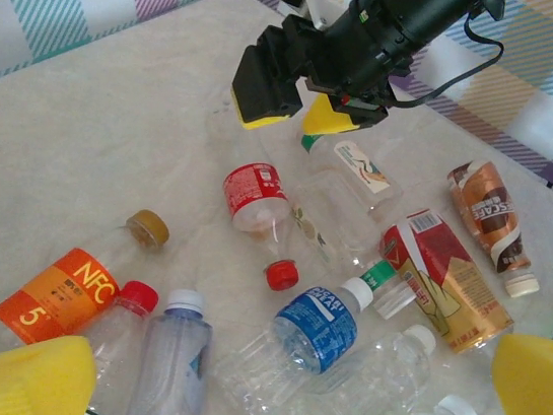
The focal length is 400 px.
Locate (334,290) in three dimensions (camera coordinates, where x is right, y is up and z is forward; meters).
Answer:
(0.055, -0.079, 0.377)

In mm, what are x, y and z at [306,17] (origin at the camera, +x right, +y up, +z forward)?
(25, 156, 325)

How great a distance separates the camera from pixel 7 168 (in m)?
0.44

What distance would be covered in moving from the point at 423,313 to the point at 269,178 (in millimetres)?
216

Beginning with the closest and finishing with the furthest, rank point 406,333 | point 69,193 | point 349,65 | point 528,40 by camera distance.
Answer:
point 349,65 → point 406,333 → point 69,193 → point 528,40

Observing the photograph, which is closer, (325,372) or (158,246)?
(325,372)

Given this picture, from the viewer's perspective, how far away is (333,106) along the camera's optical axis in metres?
0.31

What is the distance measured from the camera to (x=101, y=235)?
0.41m

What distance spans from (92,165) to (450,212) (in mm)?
439

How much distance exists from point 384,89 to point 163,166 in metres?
0.27

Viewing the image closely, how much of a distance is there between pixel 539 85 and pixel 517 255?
0.30 metres

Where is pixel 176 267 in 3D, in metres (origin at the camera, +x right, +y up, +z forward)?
(-0.101, -0.060, 0.403)

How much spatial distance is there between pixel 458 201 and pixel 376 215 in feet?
0.42

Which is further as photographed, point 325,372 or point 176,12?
point 176,12

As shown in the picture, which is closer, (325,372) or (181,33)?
(325,372)

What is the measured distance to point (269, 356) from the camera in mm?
341

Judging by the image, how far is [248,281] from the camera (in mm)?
407

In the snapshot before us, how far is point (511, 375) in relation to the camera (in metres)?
0.09

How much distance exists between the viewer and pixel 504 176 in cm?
56.6

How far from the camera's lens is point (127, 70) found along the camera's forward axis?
55.8 cm

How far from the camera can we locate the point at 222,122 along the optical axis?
531 mm

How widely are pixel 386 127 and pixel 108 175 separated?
0.38 meters

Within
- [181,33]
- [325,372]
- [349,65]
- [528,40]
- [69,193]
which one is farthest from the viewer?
[181,33]
